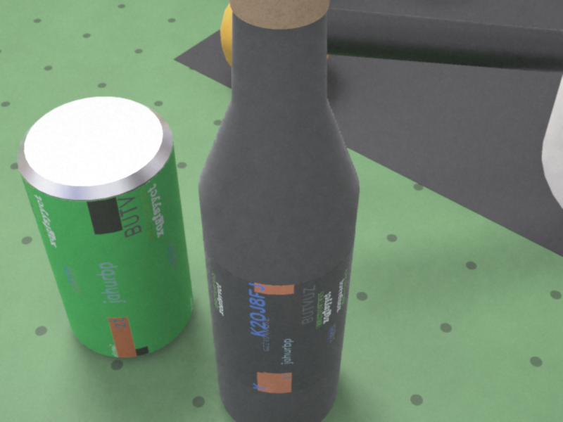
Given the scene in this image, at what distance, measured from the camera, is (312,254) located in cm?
27.2

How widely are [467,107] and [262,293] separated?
0.305 meters

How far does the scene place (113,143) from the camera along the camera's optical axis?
0.324 metres

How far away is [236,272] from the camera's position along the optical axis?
0.282 m

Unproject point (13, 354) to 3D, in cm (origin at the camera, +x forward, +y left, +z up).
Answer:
(39.5, 13.8, -7.4)

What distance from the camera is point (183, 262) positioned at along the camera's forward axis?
374 mm

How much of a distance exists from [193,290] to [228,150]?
0.181 m

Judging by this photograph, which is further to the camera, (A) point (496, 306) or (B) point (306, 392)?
(A) point (496, 306)

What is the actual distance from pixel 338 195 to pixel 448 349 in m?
0.167

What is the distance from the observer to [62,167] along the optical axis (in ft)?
1.030

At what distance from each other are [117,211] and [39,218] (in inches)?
1.55

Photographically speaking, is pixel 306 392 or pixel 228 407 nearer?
pixel 306 392

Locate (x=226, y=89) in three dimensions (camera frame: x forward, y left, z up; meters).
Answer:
(0.551, 0.040, 0.087)

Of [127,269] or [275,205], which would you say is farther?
[127,269]

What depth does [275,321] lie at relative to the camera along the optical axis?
29.6 centimetres

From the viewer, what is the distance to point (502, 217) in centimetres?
46.3

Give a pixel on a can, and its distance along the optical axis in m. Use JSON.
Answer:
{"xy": [111, 222], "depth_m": 0.318}

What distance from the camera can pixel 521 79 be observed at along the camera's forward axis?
561mm
